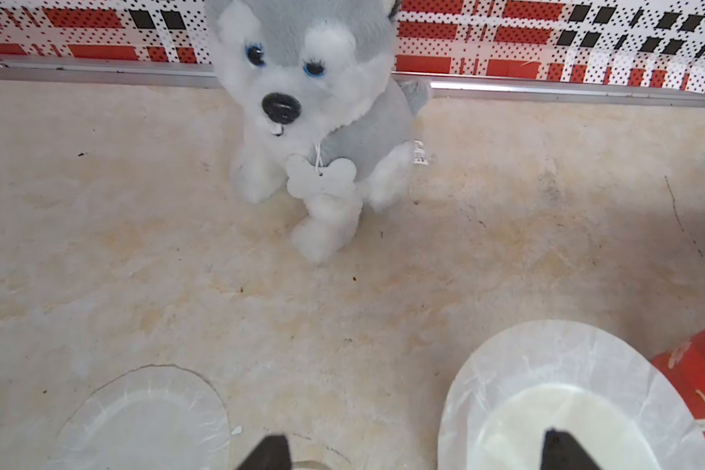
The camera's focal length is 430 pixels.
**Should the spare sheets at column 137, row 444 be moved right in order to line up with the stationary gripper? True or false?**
true

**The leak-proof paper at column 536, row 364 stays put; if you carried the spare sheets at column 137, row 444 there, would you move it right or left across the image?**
right

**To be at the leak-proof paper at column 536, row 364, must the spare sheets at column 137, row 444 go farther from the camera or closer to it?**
closer

